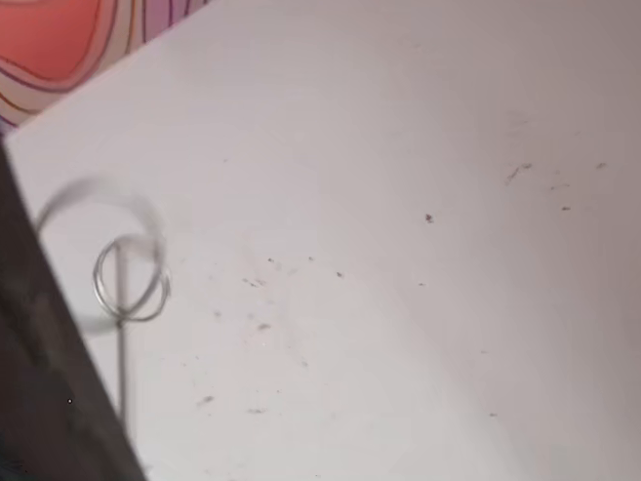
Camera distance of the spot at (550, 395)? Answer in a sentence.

The camera is separated from the spot at (550, 395) by 17.4 in.

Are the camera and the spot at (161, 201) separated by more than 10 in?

Yep.

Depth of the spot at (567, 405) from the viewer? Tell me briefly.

The depth at the spot at (567, 405) is 17.3 in.

